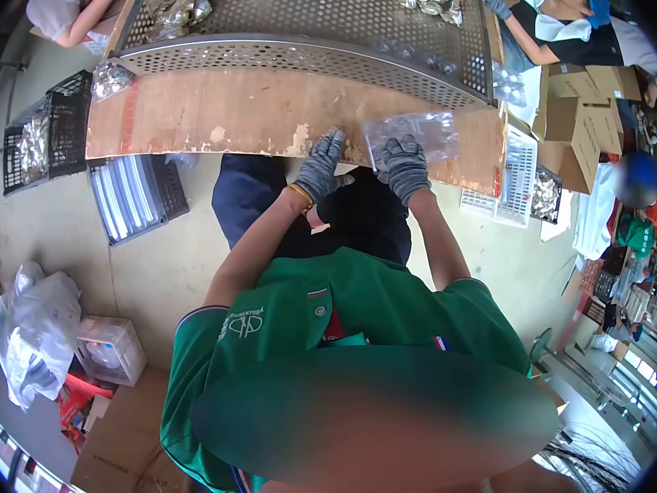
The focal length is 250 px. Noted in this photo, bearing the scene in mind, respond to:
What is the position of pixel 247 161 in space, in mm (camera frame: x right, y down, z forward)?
(-169, -179, 492)

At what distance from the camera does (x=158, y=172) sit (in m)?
0.716

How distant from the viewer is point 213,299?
13.28 inches

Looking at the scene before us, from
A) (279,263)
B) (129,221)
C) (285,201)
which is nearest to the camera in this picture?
(279,263)

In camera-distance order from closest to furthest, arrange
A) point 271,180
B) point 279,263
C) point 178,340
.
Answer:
point 178,340 → point 279,263 → point 271,180

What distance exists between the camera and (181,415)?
0.160 m

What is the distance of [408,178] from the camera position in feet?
1.398

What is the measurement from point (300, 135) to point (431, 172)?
0.332 meters

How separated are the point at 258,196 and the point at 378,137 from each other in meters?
0.284

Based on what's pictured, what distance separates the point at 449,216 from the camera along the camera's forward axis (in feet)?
3.971

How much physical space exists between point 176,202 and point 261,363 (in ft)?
2.926

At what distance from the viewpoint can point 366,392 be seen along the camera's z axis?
0.181 meters

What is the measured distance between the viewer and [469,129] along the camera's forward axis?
1.879 feet

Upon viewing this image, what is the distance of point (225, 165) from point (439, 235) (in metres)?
0.447

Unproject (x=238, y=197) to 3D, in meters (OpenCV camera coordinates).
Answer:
(-0.181, -0.099, 0.482)

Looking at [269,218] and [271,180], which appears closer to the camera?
[269,218]

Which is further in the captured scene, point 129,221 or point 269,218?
point 129,221

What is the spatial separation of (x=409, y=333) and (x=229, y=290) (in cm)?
26.7

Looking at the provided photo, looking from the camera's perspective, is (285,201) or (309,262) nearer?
(309,262)

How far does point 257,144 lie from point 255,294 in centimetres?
33.3

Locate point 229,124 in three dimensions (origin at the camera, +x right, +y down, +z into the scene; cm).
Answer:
(-20.7, -25.8, 46.0)

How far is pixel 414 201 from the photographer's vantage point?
1.398 ft

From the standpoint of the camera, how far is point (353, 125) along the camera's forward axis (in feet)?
1.675
